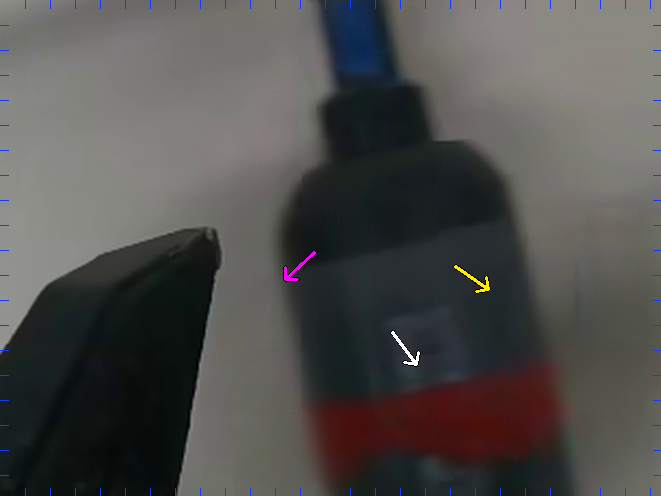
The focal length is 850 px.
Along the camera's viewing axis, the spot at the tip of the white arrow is one hundred seventeen millimetres out.
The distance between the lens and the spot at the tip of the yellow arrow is one hundred twenty millimetres.
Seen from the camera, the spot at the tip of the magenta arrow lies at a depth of one hundred twenty-eight millimetres.
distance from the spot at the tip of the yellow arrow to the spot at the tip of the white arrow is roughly fifteen millimetres
